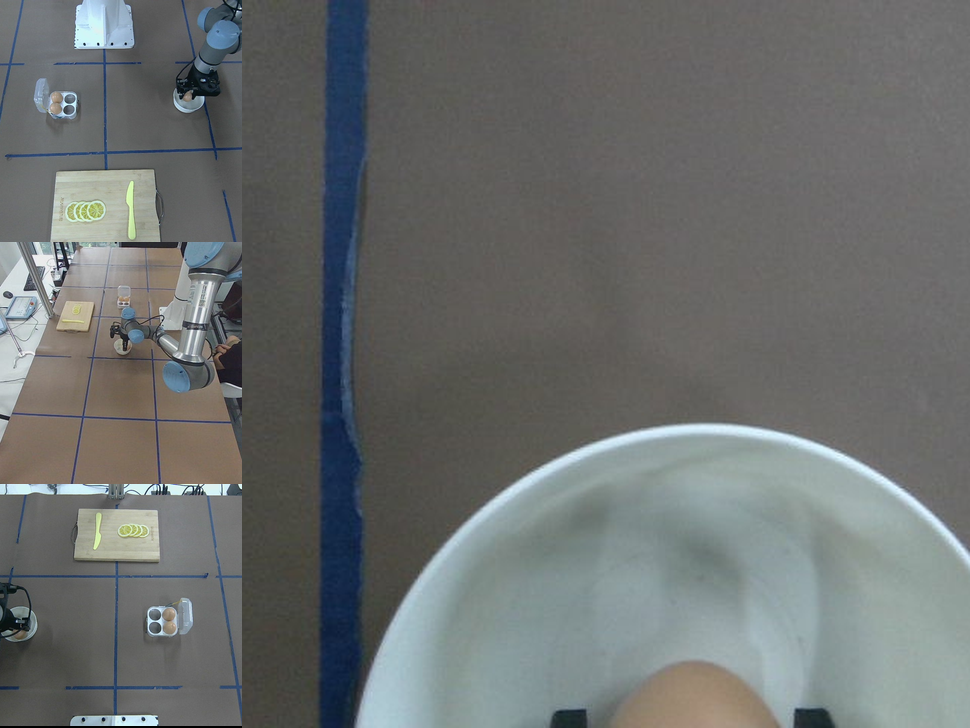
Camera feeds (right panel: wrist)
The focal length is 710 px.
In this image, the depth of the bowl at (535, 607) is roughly 16.1 centimetres.
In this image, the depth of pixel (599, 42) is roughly 17.6 centimetres.
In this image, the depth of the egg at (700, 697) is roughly 15.6 centimetres.
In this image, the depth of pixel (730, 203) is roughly 17.4 centimetres.
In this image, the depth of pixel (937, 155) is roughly 17.5 centimetres.
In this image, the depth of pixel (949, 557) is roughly 14.0 centimetres.
